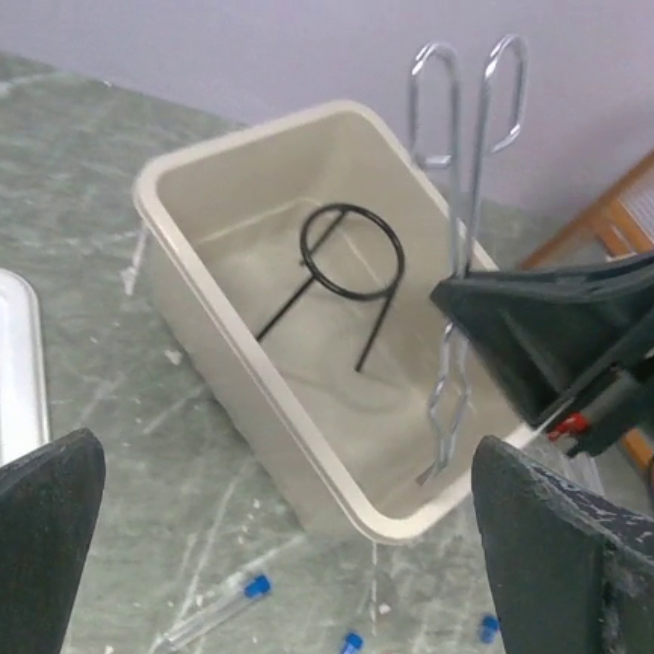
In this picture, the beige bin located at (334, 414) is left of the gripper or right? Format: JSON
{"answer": "right"}
